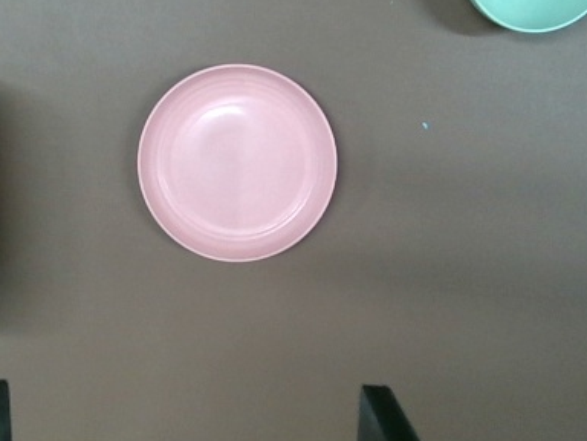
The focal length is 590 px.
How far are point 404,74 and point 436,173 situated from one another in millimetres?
107

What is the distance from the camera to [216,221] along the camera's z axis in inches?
24.32

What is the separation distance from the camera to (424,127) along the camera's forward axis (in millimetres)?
615

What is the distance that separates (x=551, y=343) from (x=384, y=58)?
1.166 feet

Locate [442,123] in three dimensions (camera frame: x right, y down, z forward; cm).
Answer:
(14.9, -9.9, 61.5)

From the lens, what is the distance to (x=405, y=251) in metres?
0.643

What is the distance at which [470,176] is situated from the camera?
62.9 cm

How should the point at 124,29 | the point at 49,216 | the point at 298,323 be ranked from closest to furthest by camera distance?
the point at 124,29
the point at 49,216
the point at 298,323

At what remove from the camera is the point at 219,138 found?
0.601m

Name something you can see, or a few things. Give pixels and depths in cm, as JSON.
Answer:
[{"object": "pink plate", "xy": [237, 163], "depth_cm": 60.7}]

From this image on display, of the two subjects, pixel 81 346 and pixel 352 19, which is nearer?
pixel 352 19

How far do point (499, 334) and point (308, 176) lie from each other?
0.270 meters

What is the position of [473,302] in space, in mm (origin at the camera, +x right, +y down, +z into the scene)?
(189, 86, 661)

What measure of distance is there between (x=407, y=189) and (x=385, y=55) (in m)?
0.137

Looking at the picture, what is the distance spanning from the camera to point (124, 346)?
646 millimetres

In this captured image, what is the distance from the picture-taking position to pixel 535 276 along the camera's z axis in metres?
0.658

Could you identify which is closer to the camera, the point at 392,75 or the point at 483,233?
the point at 392,75

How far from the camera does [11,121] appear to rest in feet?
1.907
